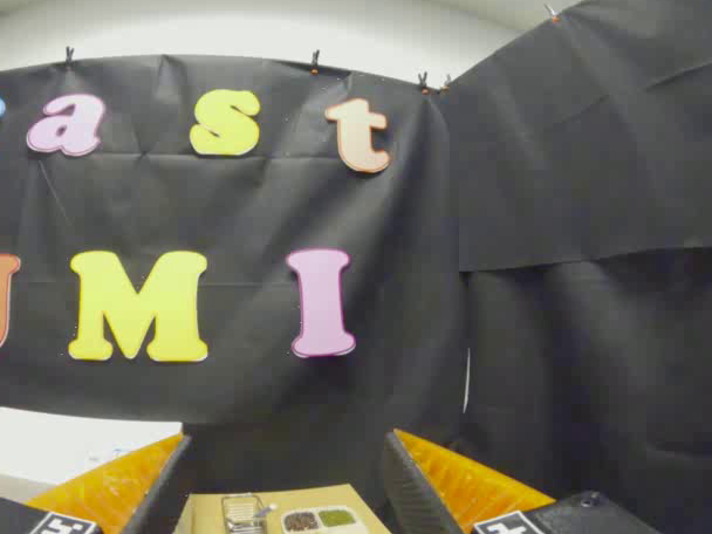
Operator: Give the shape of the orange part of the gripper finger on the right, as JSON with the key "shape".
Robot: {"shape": "wedge"}
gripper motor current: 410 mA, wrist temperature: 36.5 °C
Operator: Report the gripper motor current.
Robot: 410 mA
Operator: i need the depth for the little tray at (324, 528)
Robot: From the lens, the little tray at (324, 528) is about 564 millimeters away.
Operator: How far does the camera sit from the point at (326, 312)?
Robot: The image puts the point at (326, 312) at a depth of 919 millimeters.
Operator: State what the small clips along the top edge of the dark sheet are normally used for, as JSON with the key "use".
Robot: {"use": "holding fabric or sheets in place"}
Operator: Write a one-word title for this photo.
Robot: Letters
